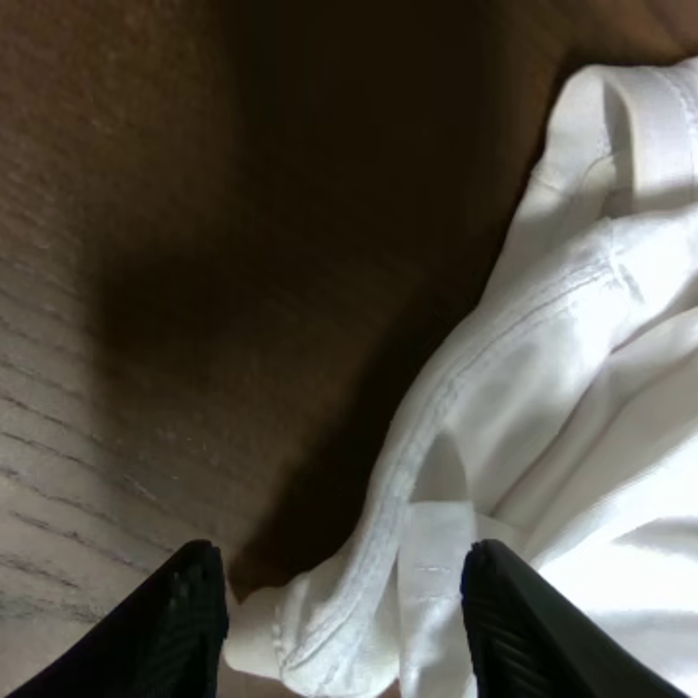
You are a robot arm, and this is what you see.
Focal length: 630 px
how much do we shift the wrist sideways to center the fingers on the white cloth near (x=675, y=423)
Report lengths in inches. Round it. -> Right 3 inches
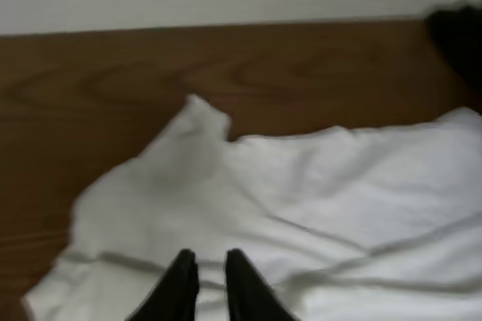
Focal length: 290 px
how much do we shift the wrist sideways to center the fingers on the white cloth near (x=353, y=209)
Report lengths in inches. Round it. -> Right 7 inches
